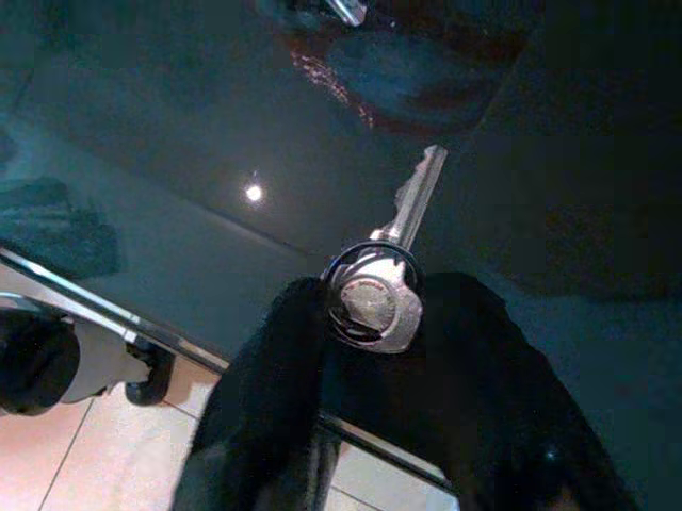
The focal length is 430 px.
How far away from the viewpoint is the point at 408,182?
112 millimetres

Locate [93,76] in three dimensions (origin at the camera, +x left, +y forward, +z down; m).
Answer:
(0.082, 0.141, -0.058)

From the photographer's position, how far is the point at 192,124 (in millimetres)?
132

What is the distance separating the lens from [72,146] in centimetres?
13.7

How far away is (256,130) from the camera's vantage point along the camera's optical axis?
0.421 ft

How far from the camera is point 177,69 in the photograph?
5.36 inches

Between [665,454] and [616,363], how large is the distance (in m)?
0.020

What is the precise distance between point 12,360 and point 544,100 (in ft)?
1.361

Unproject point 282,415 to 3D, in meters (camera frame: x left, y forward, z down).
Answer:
(0.008, 0.063, 0.024)

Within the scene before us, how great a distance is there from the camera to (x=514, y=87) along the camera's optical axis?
0.382ft

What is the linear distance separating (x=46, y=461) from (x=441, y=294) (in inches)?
34.57

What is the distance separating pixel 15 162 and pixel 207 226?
0.072m

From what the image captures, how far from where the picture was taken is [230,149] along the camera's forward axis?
0.128 meters

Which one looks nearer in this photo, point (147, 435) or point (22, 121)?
point (22, 121)

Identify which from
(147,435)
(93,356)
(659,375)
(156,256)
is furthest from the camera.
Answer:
(147,435)

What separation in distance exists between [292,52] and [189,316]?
0.084 metres

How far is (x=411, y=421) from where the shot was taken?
0.321ft

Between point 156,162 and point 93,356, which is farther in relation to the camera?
point 93,356

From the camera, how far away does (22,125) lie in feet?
0.465

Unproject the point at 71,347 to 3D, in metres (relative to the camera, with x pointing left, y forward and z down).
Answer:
(0.252, 0.402, 0.092)

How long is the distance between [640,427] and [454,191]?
69 millimetres

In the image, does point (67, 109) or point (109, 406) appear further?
point (109, 406)

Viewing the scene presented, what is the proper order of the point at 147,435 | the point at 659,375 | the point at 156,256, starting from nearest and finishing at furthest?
the point at 659,375, the point at 156,256, the point at 147,435
